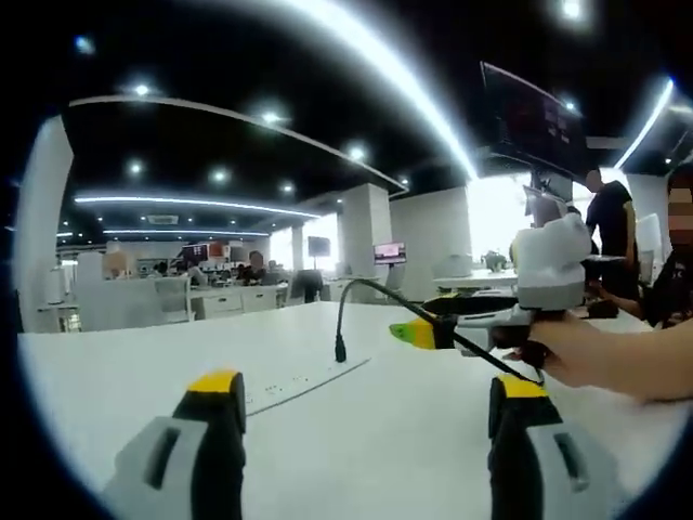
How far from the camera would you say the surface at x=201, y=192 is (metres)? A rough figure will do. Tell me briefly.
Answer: The surface at x=201, y=192 sits 3.9 meters from the camera.
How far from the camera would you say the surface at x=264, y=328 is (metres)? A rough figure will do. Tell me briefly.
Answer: The surface at x=264, y=328 sits 0.6 meters from the camera.
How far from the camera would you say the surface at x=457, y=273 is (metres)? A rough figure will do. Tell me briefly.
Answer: The surface at x=457, y=273 sits 2.3 meters from the camera.
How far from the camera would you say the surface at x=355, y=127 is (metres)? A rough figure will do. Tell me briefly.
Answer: The surface at x=355, y=127 sits 2.9 meters from the camera.
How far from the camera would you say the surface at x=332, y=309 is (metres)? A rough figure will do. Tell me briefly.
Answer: The surface at x=332, y=309 sits 0.8 meters from the camera.
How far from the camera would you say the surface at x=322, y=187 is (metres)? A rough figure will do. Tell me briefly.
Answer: The surface at x=322, y=187 sits 5.0 meters from the camera.
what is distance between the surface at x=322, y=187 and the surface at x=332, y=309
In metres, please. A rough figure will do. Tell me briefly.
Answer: The distance from the surface at x=322, y=187 to the surface at x=332, y=309 is 4.6 meters.
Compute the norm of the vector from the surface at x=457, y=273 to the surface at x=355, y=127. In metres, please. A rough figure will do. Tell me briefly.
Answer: Straight-line distance, the surface at x=457, y=273 to the surface at x=355, y=127: 2.4 meters.
